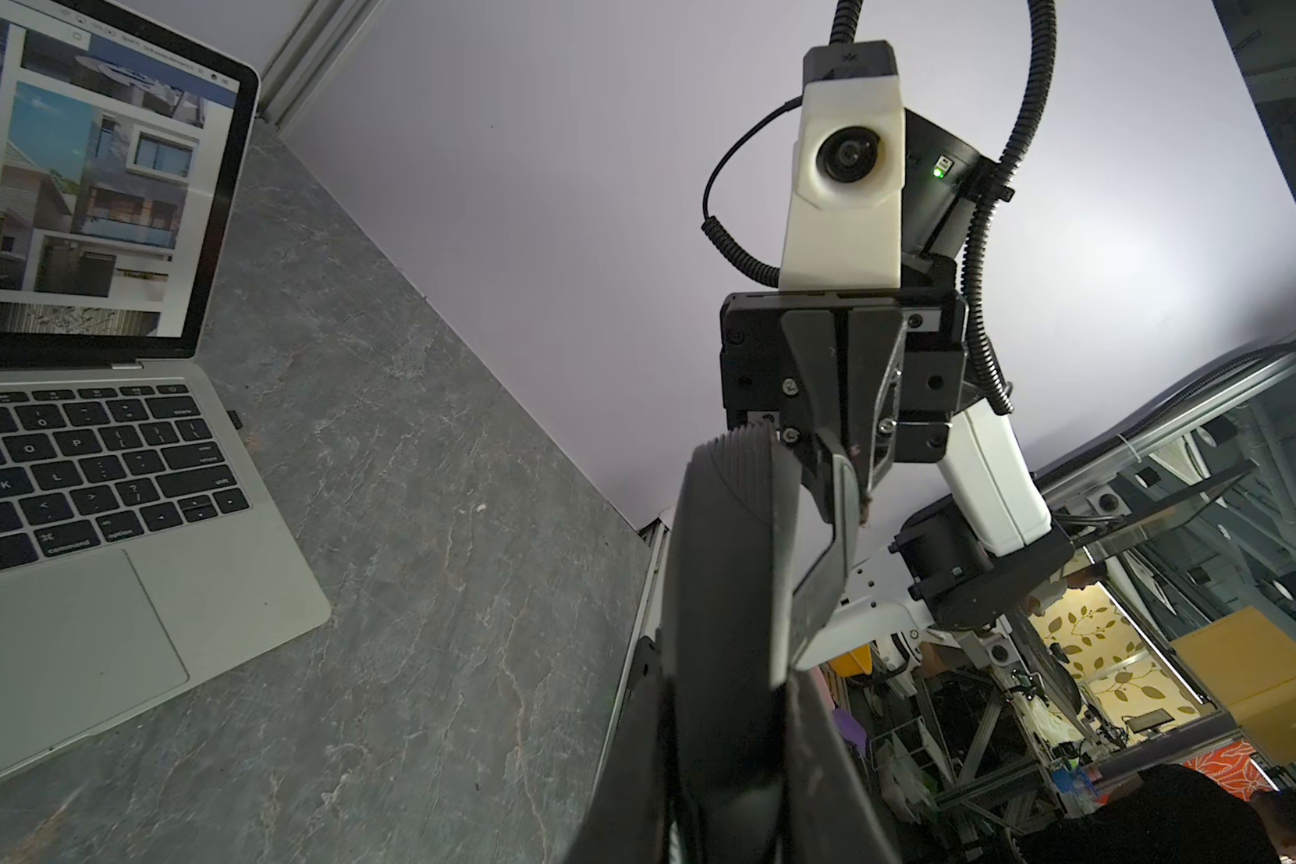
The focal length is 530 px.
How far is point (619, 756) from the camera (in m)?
0.065
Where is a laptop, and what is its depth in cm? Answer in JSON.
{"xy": [136, 576], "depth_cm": 30.9}
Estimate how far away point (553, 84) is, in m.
0.641
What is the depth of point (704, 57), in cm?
62.9
